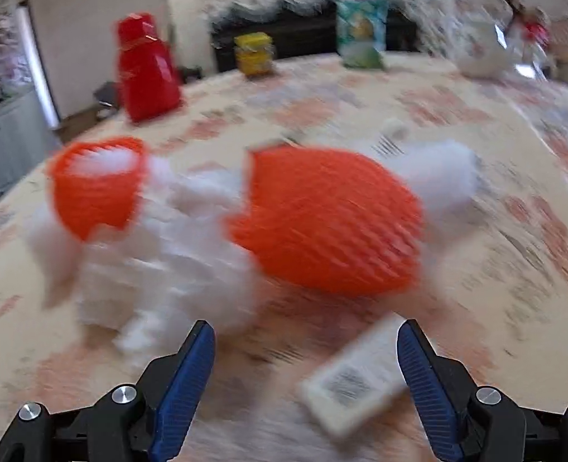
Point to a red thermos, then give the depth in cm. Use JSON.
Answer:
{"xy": [146, 68], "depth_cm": 61.7}

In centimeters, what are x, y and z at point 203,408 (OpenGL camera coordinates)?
(-4.3, -9.1, -15.9)

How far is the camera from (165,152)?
0.475m

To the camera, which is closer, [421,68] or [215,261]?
[215,261]

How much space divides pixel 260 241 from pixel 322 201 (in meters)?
0.039

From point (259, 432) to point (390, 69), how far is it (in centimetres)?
77.3

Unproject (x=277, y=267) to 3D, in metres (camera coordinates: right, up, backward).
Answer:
(-0.004, -0.020, -0.184)

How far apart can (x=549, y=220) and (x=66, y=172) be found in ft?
1.209

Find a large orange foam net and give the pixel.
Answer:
(331,220)

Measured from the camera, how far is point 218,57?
209.9cm

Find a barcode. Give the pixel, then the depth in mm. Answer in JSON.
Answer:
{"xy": [354, 387], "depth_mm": 140}

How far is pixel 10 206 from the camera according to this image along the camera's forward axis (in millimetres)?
463

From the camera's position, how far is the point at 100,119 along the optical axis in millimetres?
3476

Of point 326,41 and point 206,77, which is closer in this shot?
point 326,41

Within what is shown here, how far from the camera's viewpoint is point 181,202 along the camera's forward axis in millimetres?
221

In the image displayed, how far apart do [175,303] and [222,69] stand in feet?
7.673

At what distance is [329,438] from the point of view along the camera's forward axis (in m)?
0.137

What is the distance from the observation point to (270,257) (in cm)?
18.3

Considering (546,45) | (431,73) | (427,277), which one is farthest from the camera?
(546,45)

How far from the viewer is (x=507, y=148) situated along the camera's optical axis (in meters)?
0.336

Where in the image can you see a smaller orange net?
(100,185)
